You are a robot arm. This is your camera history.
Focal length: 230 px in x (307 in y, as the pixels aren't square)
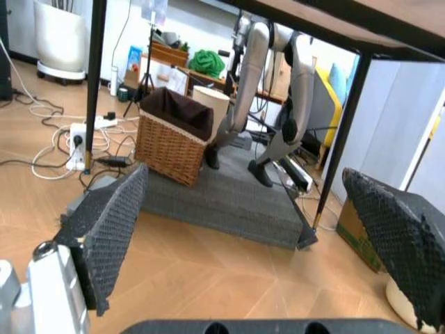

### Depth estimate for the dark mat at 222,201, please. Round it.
about 102 centimeters

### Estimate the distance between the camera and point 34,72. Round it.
about 221 centimeters

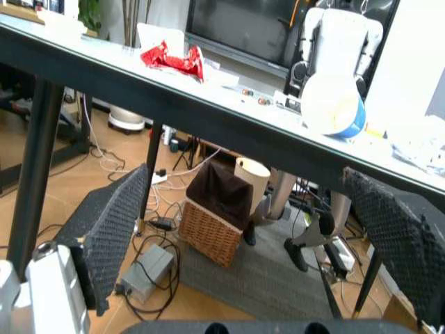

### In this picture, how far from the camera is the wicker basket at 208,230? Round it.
about 111 centimeters

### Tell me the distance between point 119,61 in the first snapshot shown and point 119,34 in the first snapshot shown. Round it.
about 20 centimeters

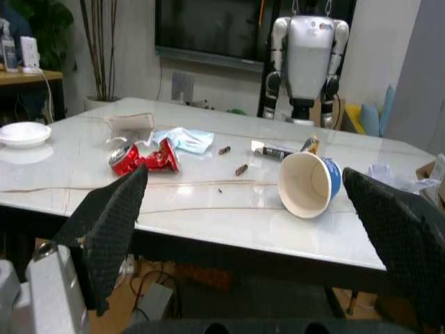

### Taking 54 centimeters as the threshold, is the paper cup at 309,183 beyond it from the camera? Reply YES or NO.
NO

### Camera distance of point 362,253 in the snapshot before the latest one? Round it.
about 194 centimeters

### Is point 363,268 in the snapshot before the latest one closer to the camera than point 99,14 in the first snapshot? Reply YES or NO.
NO

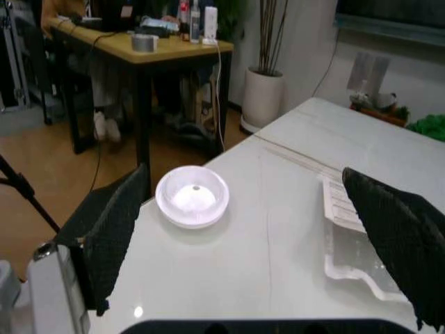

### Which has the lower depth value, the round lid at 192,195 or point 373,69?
the round lid at 192,195

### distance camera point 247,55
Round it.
about 266 centimeters

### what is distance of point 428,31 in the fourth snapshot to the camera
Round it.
about 159 centimeters

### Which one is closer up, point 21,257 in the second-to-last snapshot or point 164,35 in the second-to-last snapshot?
point 21,257 in the second-to-last snapshot

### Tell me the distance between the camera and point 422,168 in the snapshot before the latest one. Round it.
about 57 centimeters

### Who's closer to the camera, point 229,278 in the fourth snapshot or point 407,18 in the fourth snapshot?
point 229,278 in the fourth snapshot

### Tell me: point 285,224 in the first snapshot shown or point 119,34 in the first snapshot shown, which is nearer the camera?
point 285,224 in the first snapshot shown

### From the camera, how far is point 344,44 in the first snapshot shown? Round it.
about 100 centimeters

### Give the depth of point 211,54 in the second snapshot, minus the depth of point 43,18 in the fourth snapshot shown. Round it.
111 centimeters

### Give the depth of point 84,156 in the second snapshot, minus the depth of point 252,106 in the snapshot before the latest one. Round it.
-82 centimeters

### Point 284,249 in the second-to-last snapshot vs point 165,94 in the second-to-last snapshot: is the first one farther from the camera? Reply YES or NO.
NO

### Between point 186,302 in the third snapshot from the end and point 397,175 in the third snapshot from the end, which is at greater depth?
point 186,302 in the third snapshot from the end

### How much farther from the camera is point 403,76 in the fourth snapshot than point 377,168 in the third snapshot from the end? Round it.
153 centimeters

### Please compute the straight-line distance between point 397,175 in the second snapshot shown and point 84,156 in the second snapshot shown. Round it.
about 205 centimeters

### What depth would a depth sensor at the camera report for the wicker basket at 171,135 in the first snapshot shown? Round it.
about 98 centimeters

